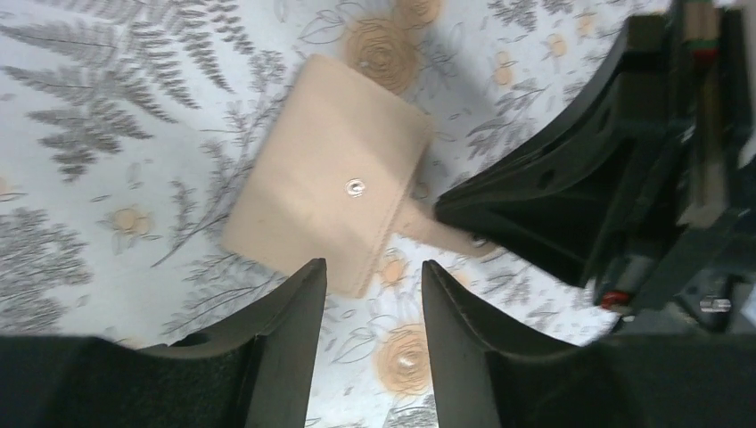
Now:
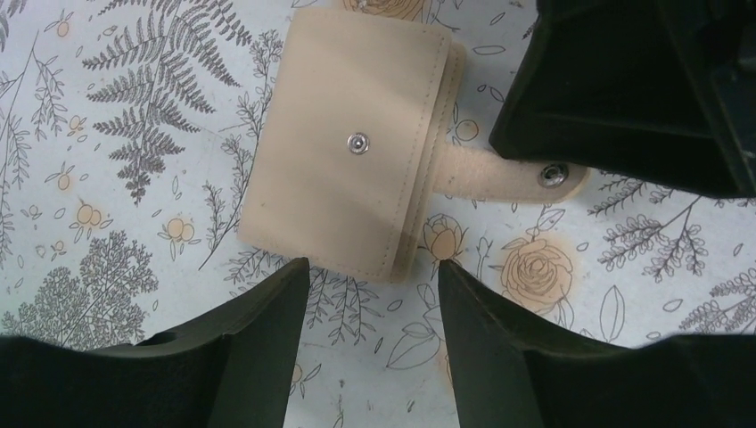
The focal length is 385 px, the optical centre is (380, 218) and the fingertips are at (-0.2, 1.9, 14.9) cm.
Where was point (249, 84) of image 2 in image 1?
[243, 94]
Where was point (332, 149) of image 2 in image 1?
[332, 186]
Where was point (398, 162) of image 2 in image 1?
[381, 210]
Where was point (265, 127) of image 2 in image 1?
[258, 143]
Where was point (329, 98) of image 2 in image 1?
[337, 143]
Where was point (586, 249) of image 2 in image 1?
[476, 284]
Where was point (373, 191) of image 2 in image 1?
[360, 227]
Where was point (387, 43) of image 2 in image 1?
[383, 116]
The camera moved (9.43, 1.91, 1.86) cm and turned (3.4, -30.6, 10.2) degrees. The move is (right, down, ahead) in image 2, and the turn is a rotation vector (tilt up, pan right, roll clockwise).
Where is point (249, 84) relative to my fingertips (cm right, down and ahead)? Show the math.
Same point in image 1: (243, 94)
Lens distortion: small
Without the rotation = (243, 94) rotated by (-3.4, 30.6, -10.2) degrees = (438, 131)
Disparity in x = 438 - 249 = 189 px
Pixels from centre = 438 - 380 = 58 px
Depth = (focal length · move right - pixels from centre · move ahead) / disparity = (385 · 9.43 - 58 · 1.86) / 189 = (3630.55 - 107.88) / 189 = 3522.67 / 189 = 18.6 cm
Right of the camera = (x - centre x) · depth / focal length = (249 - 380) · 18.6 / 385 = -6.3 cm
Down from the camera = (y - centre y) · depth / focal length = (84 - 218) · 18.6 / 385 = -6.5 cm
From the fingertips = (right, down, depth) - fingertips = (-6.3, -6.5, 18.6) - (-0.2, 1.9, 14.9) = (-6.1, -8.4, 3.7) cm
If I closed now, would that point be between the fingertips? no
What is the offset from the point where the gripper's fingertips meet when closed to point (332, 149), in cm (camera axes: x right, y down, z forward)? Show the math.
Same point in image 1: (332, 186)
Lens distortion: small
Without the rotation = (332, 186) rotated by (-3.4, 30.6, -10.2) degrees = (543, 198)
Disparity in x = 543 - 332 = 211 px
Pixels from centre = 543 - 380 = 163 px
Depth = (focal length · move right - pixels from centre · move ahead) / disparity = (385 · 9.43 - 163 · 1.86) / 211 = (3630.55 - 303.18) / 211 = 3327.37 / 211 = 15.8 cm
Right of the camera = (x - centre x) · depth / focal length = (332 - 380) · 15.8 / 385 = -2.0 cm
Down from the camera = (y - centre y) · depth / focal length = (149 - 218) · 15.8 / 385 = -2.8 cm
From the fingertips = (right, down, depth) - fingertips = (-2.0, -2.8, 15.8) - (-0.2, 1.9, 14.9) = (-1.8, -4.7, 0.9) cm
If I closed now, would that point be between the fingertips? no
